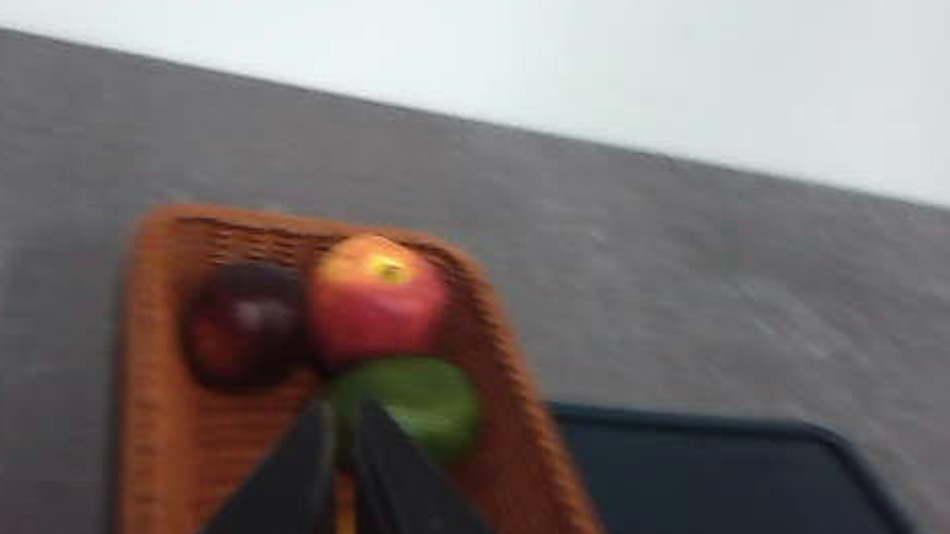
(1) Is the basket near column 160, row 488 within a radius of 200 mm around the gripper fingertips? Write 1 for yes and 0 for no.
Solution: 0
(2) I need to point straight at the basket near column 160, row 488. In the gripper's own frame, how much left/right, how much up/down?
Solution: 70 mm to the left / 147 mm down
